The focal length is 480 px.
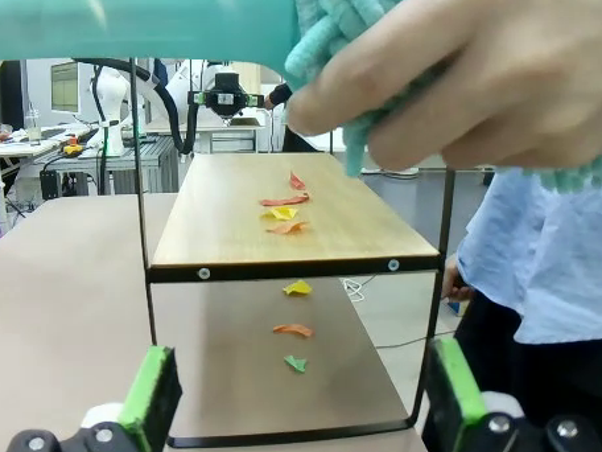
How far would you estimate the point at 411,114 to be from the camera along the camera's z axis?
0.412 ft

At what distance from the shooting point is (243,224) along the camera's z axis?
385 mm

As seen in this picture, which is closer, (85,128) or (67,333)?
(67,333)

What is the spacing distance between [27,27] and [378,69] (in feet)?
0.395

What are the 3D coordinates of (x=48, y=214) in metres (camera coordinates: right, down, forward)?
(-0.530, -0.020, 0.900)

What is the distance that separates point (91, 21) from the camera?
0.448 feet

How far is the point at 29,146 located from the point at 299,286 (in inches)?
97.37

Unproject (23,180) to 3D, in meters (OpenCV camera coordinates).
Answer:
(-1.699, -0.268, 2.556)

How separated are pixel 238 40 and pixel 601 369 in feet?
1.652

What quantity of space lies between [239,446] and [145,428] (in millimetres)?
283

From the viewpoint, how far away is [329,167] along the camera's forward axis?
0.601 metres

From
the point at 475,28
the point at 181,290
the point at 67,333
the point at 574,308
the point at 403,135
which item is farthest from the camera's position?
the point at 181,290

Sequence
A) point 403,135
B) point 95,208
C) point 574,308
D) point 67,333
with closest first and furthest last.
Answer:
point 403,135 < point 574,308 < point 67,333 < point 95,208

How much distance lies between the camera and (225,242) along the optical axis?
1.125 ft

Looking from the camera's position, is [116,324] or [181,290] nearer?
[116,324]

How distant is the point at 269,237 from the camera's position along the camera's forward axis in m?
0.354

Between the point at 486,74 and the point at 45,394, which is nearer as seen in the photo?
the point at 486,74

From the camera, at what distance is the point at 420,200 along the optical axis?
2.733 m

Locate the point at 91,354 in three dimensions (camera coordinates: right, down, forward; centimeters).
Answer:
(-22.2, 14.0, 46.1)

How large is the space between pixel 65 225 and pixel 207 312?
18.00 inches

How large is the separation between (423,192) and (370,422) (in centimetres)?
245.1

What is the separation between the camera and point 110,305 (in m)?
0.565

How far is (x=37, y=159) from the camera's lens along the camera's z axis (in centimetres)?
252.1
